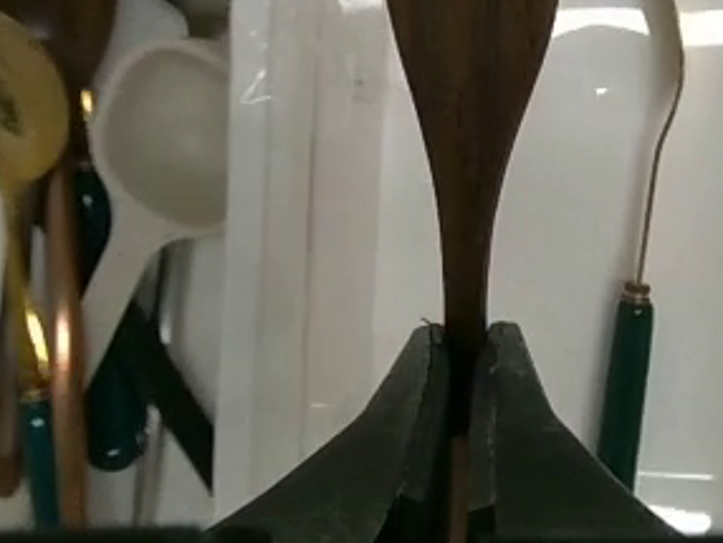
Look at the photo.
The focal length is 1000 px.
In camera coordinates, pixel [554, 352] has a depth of 28 cm.
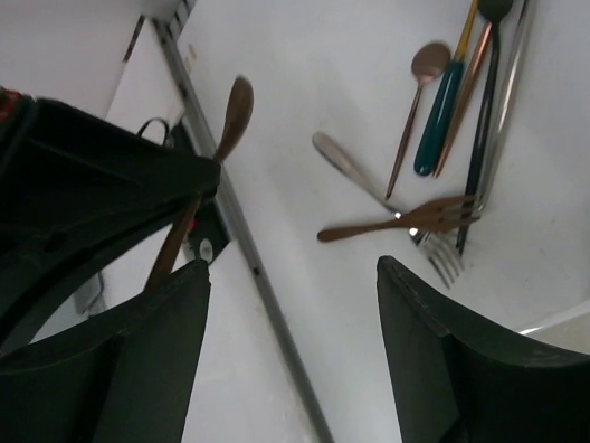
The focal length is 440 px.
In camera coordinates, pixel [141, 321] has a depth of 9 cm.
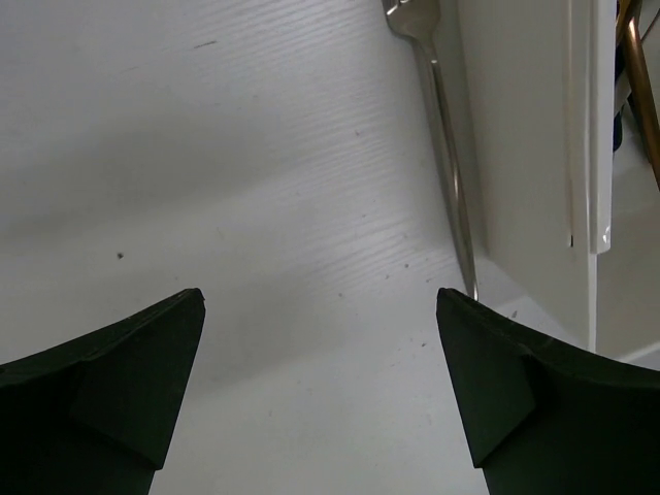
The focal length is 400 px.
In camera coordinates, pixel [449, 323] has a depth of 13 cm.
